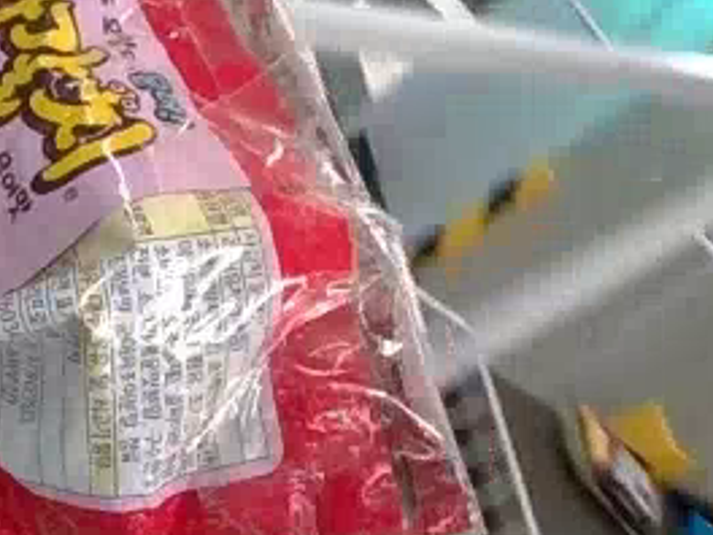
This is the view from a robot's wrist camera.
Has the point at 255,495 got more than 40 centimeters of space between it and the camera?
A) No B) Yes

A

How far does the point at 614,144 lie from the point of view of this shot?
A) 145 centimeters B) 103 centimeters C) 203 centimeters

C

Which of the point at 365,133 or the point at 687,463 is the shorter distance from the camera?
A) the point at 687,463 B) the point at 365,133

A

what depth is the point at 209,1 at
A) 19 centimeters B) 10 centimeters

A

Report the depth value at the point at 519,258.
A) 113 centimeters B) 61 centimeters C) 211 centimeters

C

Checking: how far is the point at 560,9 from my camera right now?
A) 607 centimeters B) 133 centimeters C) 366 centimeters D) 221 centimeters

D

